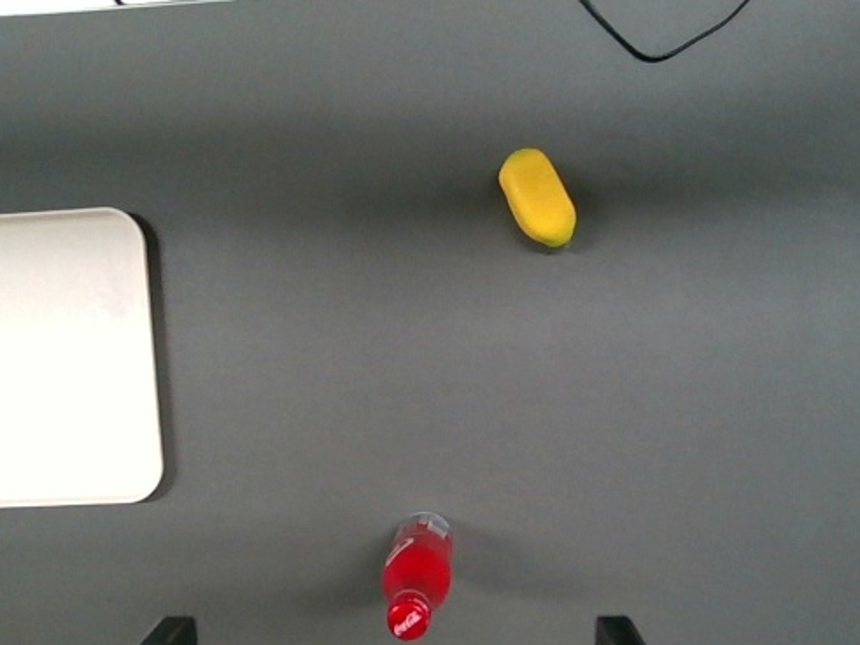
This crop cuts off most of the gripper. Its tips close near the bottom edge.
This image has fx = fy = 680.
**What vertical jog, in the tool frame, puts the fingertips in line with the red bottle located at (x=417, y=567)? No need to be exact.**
It's 11cm down.

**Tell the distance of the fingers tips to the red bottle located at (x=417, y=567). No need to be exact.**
My estimate: 34cm.

